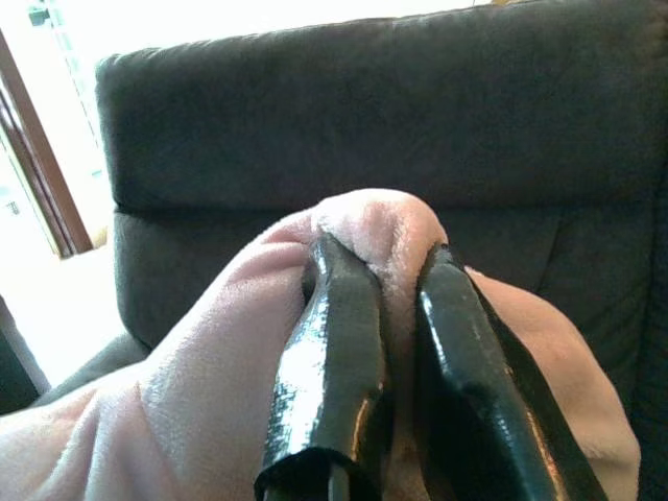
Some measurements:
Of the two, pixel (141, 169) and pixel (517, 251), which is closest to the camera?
Pixel (517, 251), it seems.
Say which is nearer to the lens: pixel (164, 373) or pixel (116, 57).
Pixel (164, 373) sits closer.
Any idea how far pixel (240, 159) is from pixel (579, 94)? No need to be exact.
About 34 cm.
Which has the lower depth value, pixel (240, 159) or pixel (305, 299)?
I'd say pixel (305, 299).
